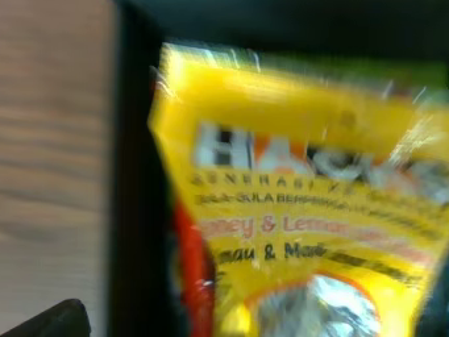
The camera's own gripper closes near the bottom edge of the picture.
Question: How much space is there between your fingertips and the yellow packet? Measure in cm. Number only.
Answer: 6.1

